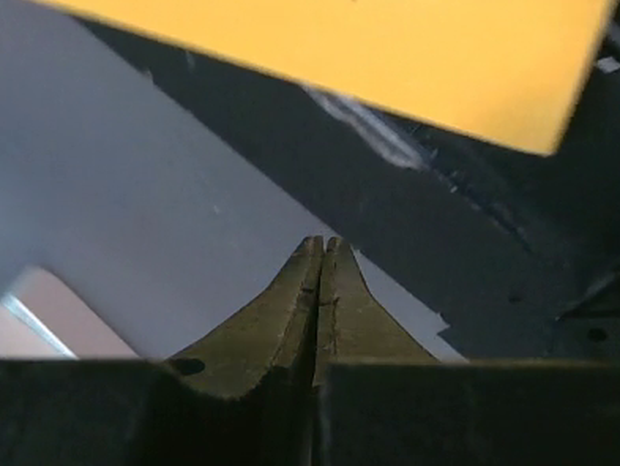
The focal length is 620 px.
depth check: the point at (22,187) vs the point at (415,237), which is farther The point at (22,187), by depth.
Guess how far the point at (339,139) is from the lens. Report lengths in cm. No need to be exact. Looks like 21cm.
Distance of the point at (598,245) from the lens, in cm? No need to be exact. The depth is 19cm.
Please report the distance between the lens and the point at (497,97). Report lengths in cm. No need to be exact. It's roughly 15cm from the lens.
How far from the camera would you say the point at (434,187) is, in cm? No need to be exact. About 20cm.
